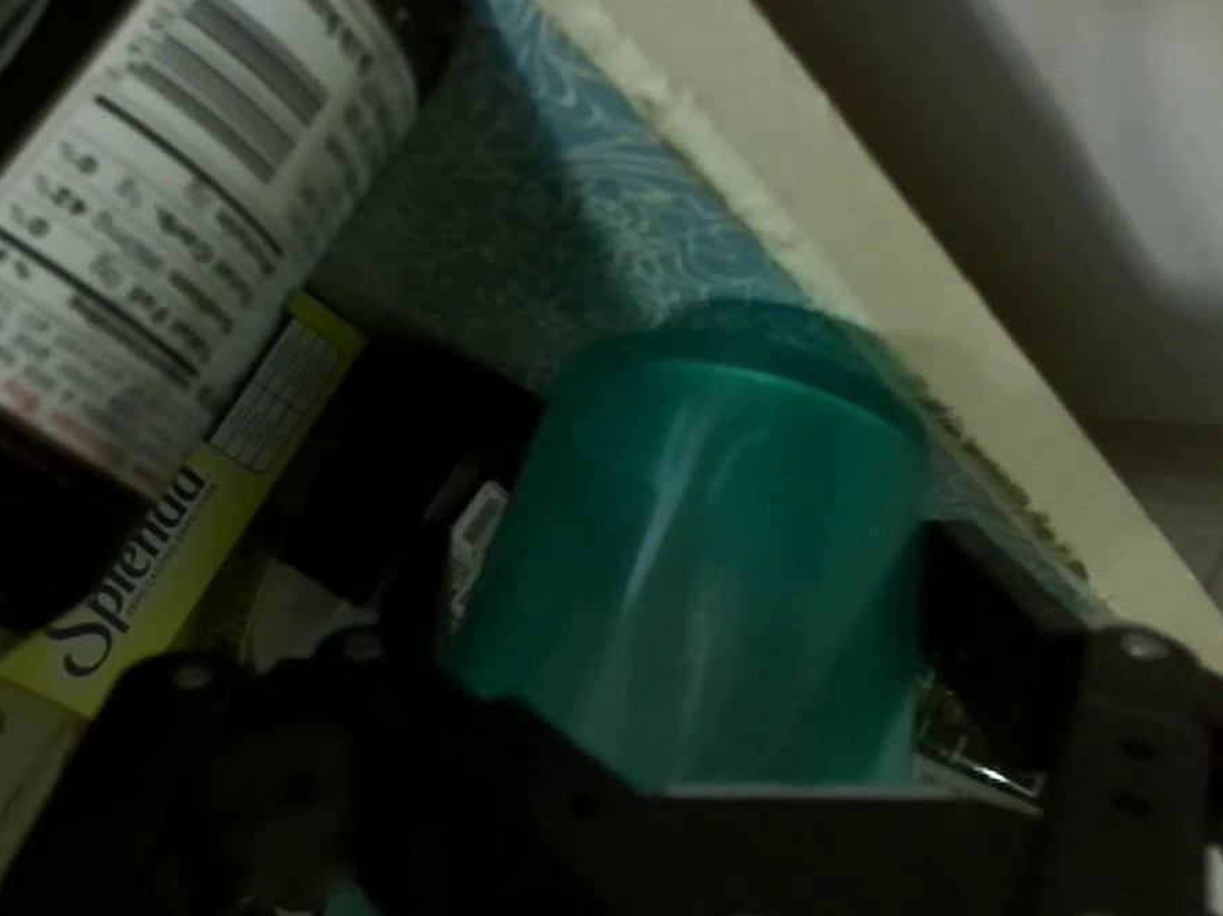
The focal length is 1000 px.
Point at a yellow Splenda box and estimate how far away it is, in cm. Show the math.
Position in the image: (158, 574)
Opposite edges: (43, 695), (355, 328)
Size in the image = sqrt((355 - 43)^2 + (695 - 328)^2) = 482 px
Real size ≈ 15.5 cm
Distance from the camera = focal length * real size / size in the image = 1000 * 15.5 / 482 = 32.2 cm
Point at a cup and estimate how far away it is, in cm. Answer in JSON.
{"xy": [703, 574], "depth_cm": 13.5}
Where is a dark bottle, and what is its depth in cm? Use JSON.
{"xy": [158, 215], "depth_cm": 10.6}
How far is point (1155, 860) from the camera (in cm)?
7.7
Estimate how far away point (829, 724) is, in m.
0.135
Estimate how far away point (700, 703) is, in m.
0.130
